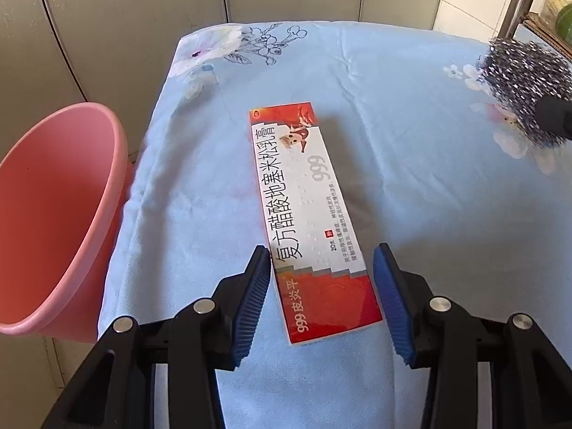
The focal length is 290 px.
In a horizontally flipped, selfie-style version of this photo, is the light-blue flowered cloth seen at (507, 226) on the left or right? left
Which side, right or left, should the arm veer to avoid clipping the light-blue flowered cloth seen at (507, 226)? left
